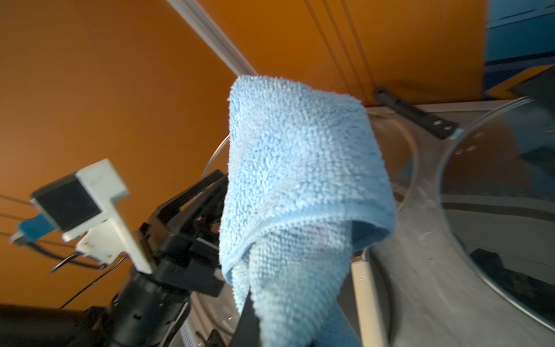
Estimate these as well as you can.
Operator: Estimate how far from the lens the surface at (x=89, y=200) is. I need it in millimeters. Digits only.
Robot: 138
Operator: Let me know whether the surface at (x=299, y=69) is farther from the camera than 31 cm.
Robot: yes
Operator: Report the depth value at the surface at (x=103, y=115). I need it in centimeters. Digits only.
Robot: 52
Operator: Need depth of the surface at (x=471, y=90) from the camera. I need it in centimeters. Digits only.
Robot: 41
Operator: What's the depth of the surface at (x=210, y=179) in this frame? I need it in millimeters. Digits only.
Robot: 227
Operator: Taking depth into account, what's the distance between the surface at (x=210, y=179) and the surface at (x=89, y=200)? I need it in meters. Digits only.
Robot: 0.11
